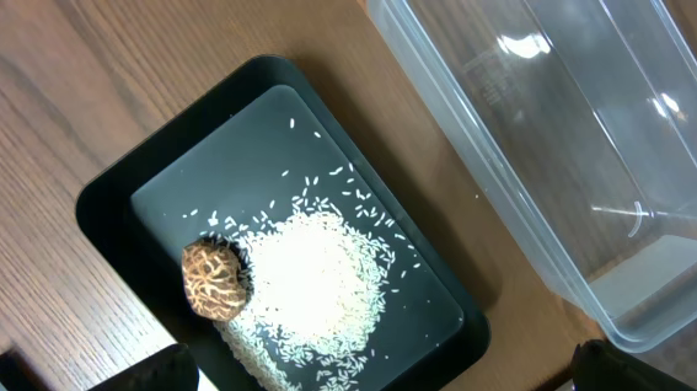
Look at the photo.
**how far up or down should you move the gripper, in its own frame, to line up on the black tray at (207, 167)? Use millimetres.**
27 millimetres down

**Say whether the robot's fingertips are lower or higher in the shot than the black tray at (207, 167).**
lower

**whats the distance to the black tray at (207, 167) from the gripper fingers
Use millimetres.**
~269 millimetres

